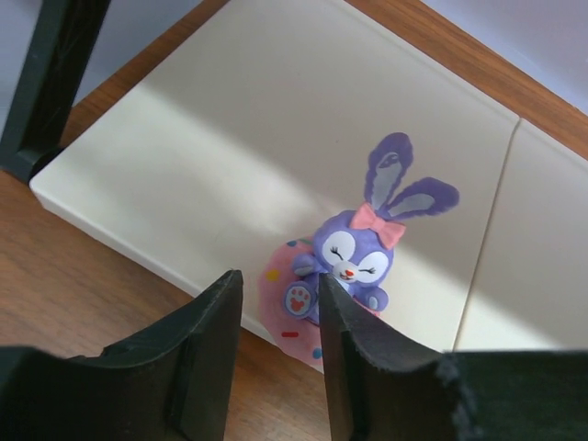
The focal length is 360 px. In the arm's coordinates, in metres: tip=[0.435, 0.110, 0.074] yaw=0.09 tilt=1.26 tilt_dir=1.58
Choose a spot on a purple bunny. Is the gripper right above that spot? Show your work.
Purple bunny: pixel (354, 243)
Where the gripper would land: (275, 288)
Gap right in the picture ~ 0.027 m
Gap up in the picture ~ 0.014 m
Picture right, in the arm's axes = (cos(yaw), sin(yaw)) = (cos(0.09), sin(0.09)) = (0.996, 0.090)
Picture up, in the arm's axes = (-sin(yaw), cos(yaw)) = (-0.090, 0.996)
Move = gap right * picture right + gap up * picture up = 0.027 * (0.996, 0.090) + 0.014 * (-0.090, 0.996) = (0.026, 0.016) m
New position = tip + move = (0.435, 0.110) + (0.026, 0.016) = (0.461, 0.126) m
Length of the move = sqrt(0.026**2 + 0.016**2) = 0.031 m
Lined up (within 0.02 m)? 0.031 >= 0.02, so no
